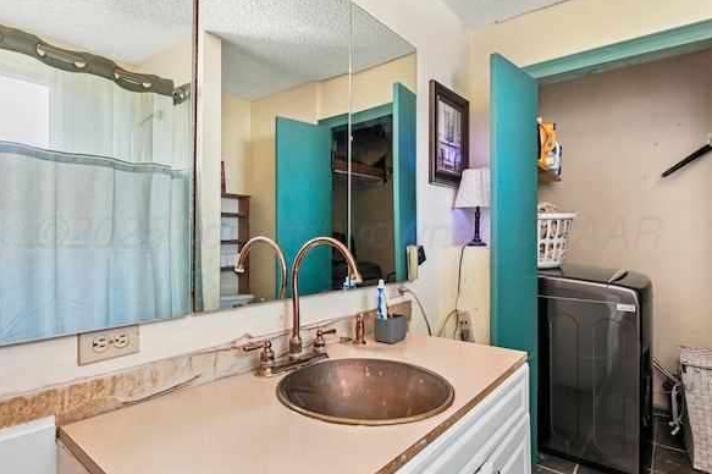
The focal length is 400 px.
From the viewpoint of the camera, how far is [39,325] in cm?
75

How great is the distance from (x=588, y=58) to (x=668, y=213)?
1.37 m

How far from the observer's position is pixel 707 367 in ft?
6.69

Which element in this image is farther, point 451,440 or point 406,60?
point 406,60

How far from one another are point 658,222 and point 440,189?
1751mm

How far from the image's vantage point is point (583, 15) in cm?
203

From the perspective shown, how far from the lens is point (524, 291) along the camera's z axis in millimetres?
1961

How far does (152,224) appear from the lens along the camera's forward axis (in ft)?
3.04

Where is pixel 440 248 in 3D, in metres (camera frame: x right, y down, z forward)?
(0.44, 0.06, 2.10)

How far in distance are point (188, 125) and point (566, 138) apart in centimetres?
293

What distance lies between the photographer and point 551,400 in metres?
2.15

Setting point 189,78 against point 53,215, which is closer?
point 53,215

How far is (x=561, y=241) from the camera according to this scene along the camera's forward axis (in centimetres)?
238

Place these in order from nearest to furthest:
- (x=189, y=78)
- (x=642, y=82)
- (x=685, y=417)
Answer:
(x=189, y=78)
(x=685, y=417)
(x=642, y=82)

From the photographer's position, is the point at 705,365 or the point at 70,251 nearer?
the point at 70,251

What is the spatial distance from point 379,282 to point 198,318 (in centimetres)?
71

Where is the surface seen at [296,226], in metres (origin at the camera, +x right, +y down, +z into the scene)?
(-0.20, -0.03, 1.33)

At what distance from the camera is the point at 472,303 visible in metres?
2.03

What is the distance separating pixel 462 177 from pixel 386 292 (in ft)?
2.81

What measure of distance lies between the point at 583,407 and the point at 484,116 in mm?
1632

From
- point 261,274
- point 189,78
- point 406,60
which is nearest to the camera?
point 189,78

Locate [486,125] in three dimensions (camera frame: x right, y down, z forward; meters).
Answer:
(0.75, -0.64, 2.29)

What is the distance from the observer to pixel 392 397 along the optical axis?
117cm
